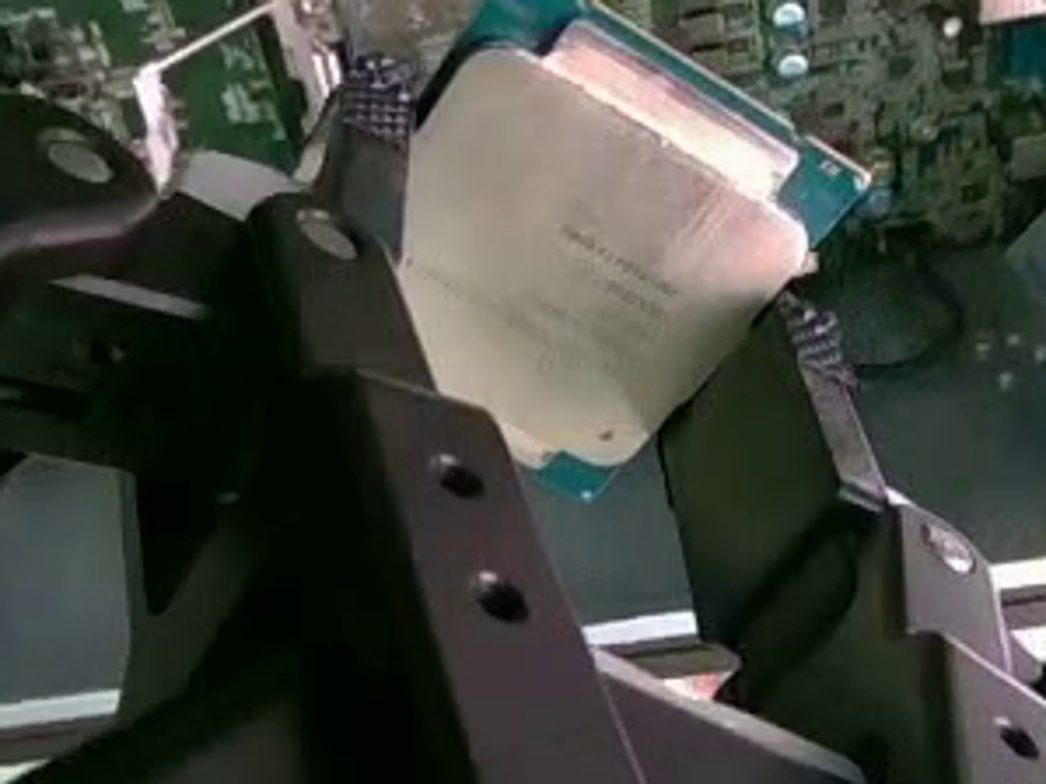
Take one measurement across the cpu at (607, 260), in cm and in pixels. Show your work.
Real size ≈ 4.2 cm
Opposite edges: (413, 134), (732, 342)
Size in pixels = √((732 - 413)² + (342 - 134)²) = 381 px
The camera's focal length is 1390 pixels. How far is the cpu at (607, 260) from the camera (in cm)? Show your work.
Distance from the camera = focal length × real size / size in pixels = 1390 × 4.2 / 381 = 15.3 cm
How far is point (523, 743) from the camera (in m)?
0.069
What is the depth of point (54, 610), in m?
0.359
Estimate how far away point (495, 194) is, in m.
0.143
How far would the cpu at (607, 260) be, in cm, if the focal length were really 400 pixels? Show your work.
Distance from the camera = focal length × real size / size in pixels = 400 × 4.2 / 381 = 4.4 cm
